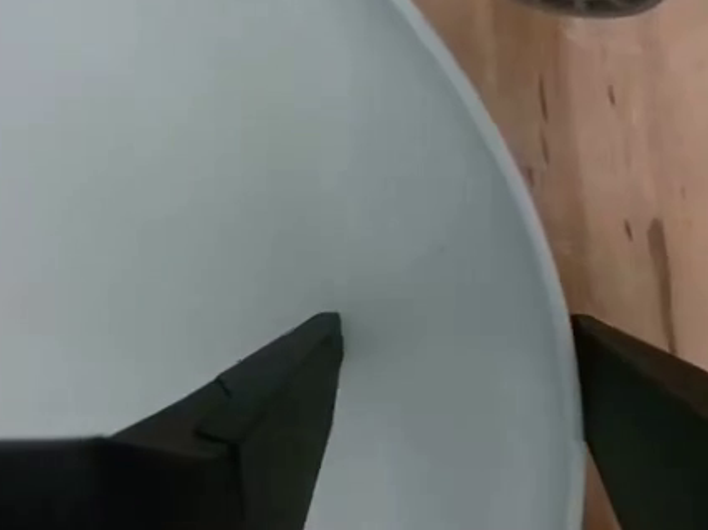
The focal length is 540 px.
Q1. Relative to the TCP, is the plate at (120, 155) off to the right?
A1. nope

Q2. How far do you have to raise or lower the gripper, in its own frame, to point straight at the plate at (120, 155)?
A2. 0.033 meters up

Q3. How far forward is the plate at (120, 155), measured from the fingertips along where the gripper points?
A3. around 0.013 meters

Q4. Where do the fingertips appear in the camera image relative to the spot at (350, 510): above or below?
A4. above

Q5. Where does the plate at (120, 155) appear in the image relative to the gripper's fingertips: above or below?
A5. above

